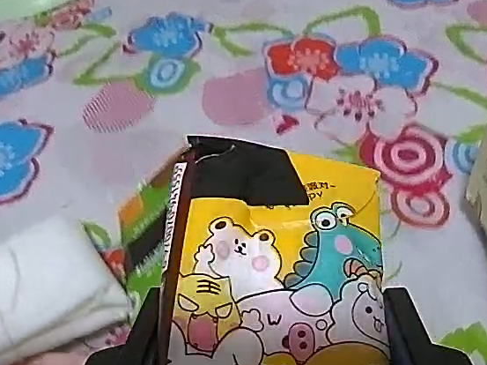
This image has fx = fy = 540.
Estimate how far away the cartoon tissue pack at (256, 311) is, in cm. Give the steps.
Physical span ~ 4.3 cm
Edges: (161, 310), (383, 313)
Span in the image = sqrt((383 - 161)**2 + (313 - 310)**2) = 222 px
Depth = focal length * physical span / span in the image = 540 * 4.3 / 222 = 10.5 cm
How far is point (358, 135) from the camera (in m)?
0.303
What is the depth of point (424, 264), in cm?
23.2
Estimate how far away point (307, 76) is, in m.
0.349
